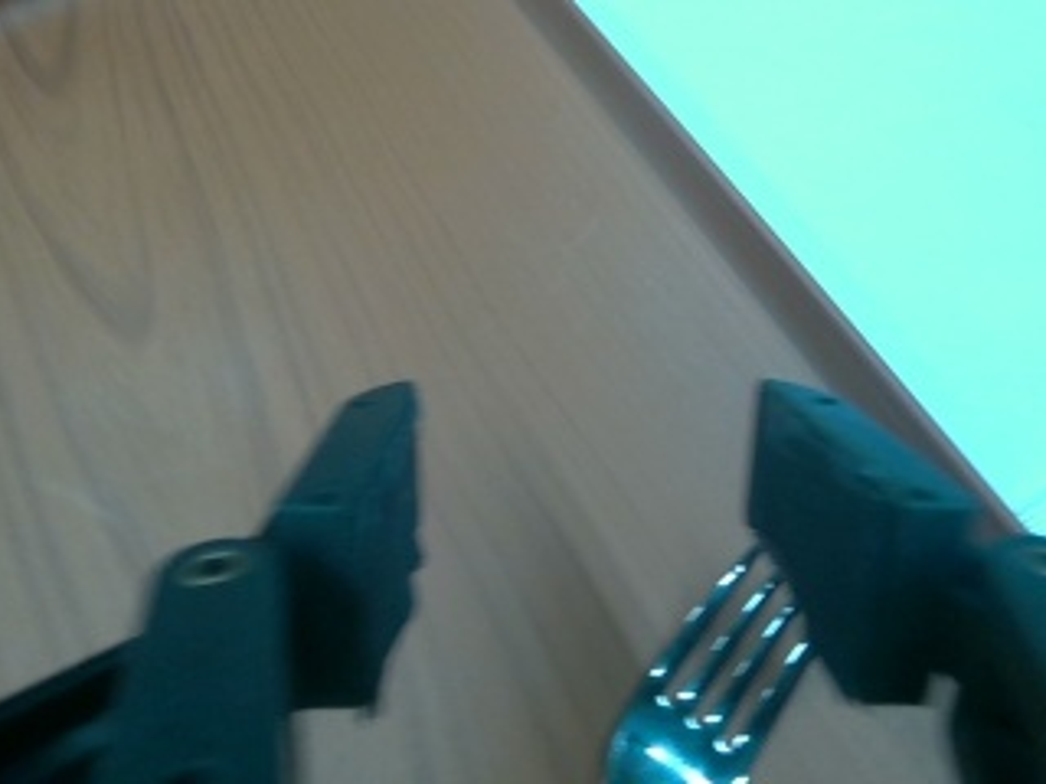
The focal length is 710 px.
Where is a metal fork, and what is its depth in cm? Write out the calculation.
Location: (684, 743)
Opposite edges: (662, 653), (775, 711)
Size in the image = sqrt((775 - 662)**2 + (711 - 653)**2) = 127 px
True size ~ 2.4 cm
Distance = focal length * true size / size in the image = 710 * 2.4 / 127 = 13.4 cm
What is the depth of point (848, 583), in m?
0.075
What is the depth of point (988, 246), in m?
0.186
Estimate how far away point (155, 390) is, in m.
0.176
